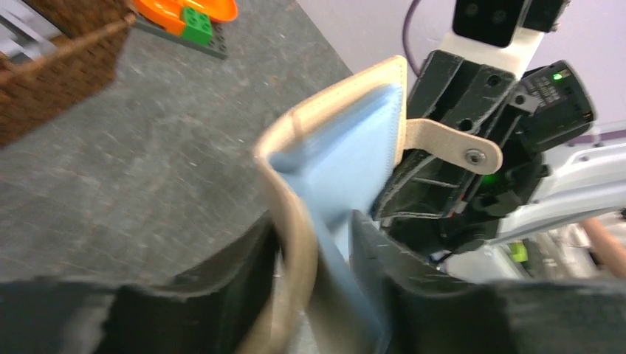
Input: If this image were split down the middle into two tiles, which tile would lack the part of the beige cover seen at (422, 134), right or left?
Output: Left
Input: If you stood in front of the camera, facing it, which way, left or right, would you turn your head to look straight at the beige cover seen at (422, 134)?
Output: Left
